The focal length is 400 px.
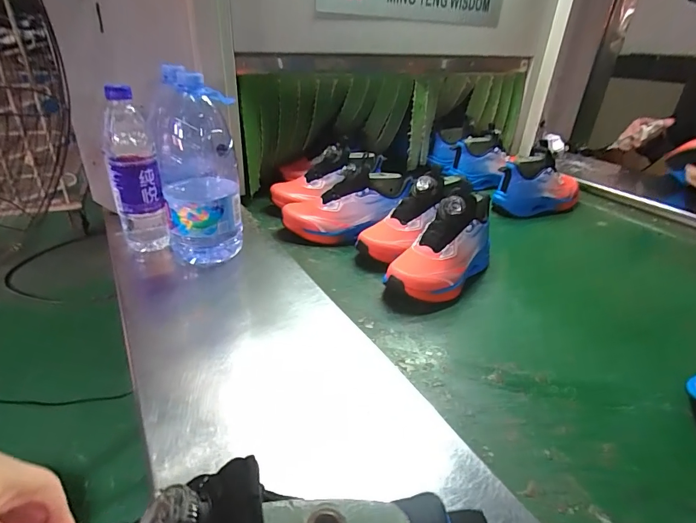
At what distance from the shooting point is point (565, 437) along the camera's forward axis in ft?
1.260

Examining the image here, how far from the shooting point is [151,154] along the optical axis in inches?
22.35

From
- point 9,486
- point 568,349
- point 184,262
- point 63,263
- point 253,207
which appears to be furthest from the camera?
point 63,263

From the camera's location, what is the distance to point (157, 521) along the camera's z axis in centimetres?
15.1

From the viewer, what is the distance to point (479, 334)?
52.1 cm

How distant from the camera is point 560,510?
1.063 feet

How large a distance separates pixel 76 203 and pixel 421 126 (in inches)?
72.68

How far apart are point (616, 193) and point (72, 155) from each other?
2.290 metres

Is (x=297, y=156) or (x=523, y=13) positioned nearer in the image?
(x=297, y=156)

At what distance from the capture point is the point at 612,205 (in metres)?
0.937

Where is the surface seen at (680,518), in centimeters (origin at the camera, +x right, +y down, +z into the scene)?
(26.6, 20.6, 32.6)

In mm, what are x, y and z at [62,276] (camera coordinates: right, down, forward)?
(-1248, 65, 1718)

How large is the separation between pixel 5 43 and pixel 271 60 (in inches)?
62.02

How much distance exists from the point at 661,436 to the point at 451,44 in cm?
83.0

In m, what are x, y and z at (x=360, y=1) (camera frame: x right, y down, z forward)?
(0.022, -0.465, 0.725)

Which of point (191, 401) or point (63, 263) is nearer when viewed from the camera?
point (191, 401)

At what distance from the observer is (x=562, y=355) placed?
0.496 m

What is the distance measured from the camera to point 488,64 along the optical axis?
1.001m

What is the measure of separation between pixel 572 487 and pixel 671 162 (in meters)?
0.849

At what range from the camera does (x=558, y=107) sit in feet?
3.724

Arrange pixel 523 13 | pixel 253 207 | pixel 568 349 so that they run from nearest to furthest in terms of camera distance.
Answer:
pixel 568 349, pixel 253 207, pixel 523 13

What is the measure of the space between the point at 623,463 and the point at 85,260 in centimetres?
201.5

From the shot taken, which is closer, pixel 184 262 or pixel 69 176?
pixel 184 262
